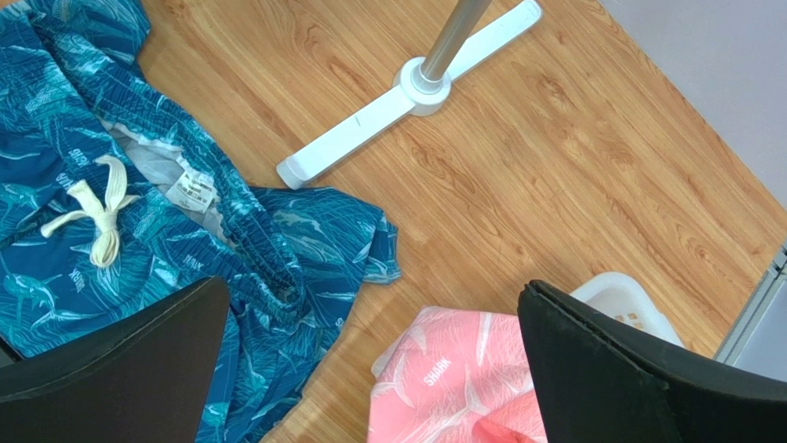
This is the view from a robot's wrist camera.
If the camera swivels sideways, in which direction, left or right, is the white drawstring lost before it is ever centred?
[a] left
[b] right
[b] right
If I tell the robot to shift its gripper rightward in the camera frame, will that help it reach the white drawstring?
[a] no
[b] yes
[a] no
